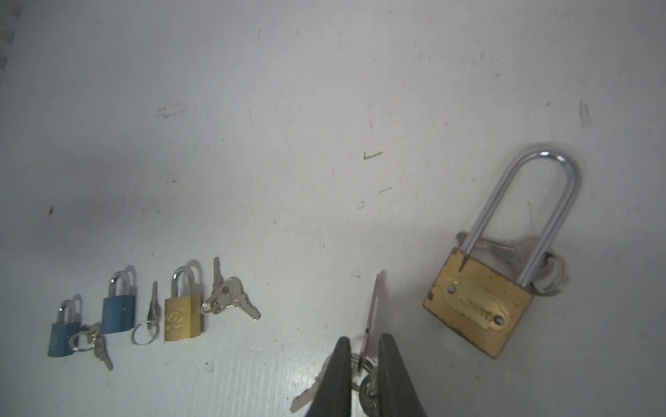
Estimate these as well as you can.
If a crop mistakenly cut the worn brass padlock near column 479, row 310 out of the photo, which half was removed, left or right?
Right.

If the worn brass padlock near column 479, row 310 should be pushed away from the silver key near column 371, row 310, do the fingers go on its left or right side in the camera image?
Left.

